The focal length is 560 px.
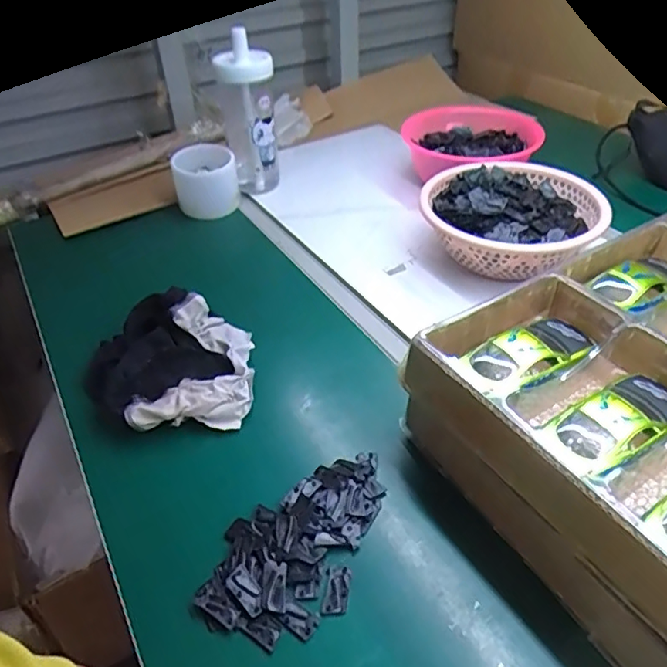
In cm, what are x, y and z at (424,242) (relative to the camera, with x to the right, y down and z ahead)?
(10.7, -10.8, 66.4)

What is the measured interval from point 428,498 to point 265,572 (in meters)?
0.137

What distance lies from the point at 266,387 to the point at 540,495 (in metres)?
0.265

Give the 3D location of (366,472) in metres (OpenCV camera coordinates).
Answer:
(0.027, 0.114, 0.461)

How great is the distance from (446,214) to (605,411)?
32.8 cm

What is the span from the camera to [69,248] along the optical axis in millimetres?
770

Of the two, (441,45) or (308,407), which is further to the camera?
(441,45)

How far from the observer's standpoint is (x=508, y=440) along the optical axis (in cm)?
36.4

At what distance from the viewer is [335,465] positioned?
468 millimetres

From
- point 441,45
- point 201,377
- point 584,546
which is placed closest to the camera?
point 584,546

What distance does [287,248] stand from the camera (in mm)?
725

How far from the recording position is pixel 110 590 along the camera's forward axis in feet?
2.450

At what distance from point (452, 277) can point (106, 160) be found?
0.551 meters

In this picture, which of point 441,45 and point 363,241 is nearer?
point 363,241

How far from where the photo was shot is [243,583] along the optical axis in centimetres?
39.5

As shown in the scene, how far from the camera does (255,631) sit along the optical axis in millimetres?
376

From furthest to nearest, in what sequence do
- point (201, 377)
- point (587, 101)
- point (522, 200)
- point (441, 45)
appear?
point (441, 45) → point (587, 101) → point (522, 200) → point (201, 377)

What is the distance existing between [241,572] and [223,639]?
4.3 centimetres

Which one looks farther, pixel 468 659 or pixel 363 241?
pixel 363 241

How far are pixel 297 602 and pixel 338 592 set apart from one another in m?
0.029

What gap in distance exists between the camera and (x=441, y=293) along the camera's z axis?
677 millimetres

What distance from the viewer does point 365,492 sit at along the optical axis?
0.445 meters

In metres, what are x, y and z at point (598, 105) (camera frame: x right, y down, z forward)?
(0.467, -0.402, 0.986)
